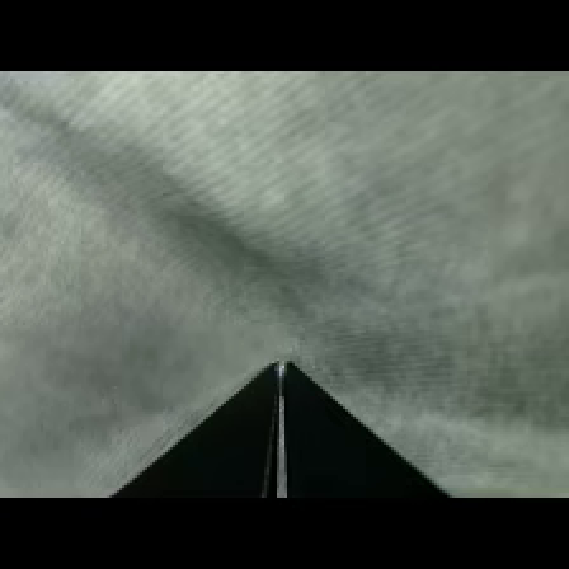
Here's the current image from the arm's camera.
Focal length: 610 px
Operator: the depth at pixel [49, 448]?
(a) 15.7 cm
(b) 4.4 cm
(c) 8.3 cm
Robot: a
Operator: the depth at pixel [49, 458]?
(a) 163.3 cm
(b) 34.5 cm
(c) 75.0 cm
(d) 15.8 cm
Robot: d
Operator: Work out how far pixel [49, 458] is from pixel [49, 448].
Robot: 0.3 cm
